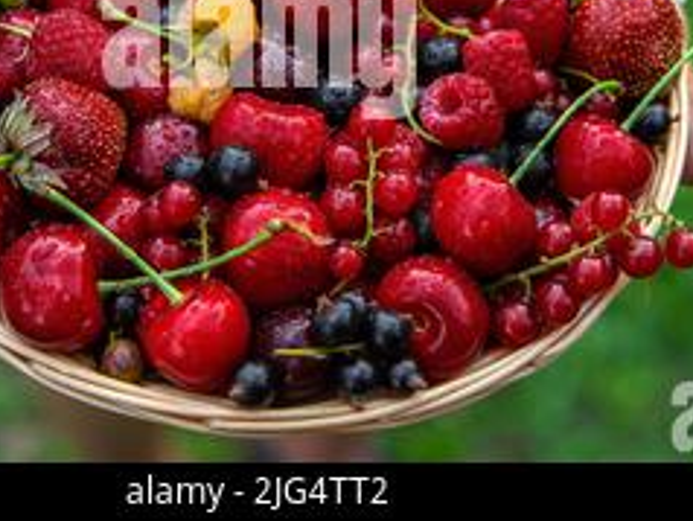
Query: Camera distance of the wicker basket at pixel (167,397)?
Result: 68.9 centimetres
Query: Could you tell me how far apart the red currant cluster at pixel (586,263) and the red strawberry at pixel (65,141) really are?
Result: 14.9 centimetres
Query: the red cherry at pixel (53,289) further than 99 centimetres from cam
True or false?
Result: False
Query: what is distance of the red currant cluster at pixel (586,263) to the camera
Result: 69.4 centimetres
